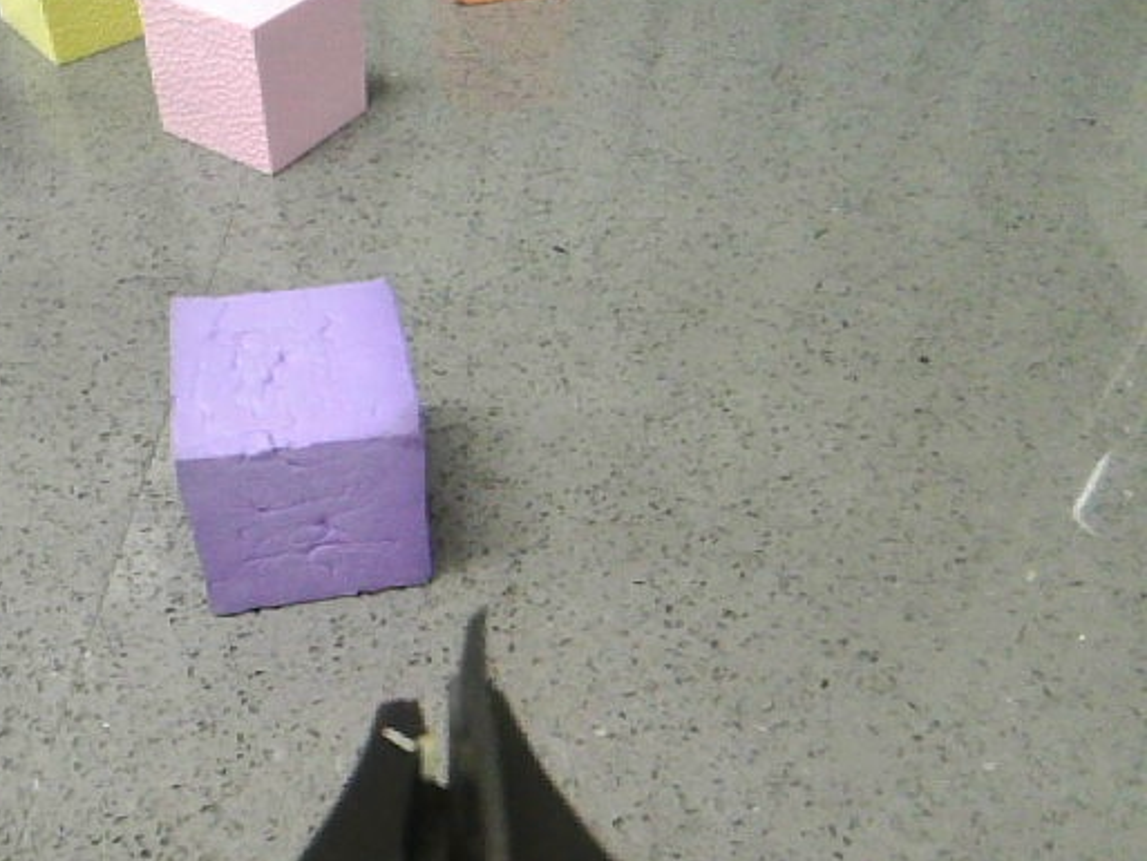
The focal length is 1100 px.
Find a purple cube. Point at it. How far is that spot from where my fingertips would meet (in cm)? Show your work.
Where the fingertips would meet: pixel (452, 781), depth ≈ 11.7 cm
Purple cube: pixel (300, 448), depth ≈ 25.3 cm
Forward = object depth − fingertip depth = 25.3 − 11.7 = 13.6 cm
Right of the fingertips ≈ -3.2 cm
Down from the fingertips ≈ -3.9 cm
Straight-line distance = √(forward² + right² + down²) = √(13.6² + (-3.2)² + (-3.9)²) = 14.5 cm
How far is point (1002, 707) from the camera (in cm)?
26.8
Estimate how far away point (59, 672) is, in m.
0.282
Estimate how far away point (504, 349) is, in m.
0.362
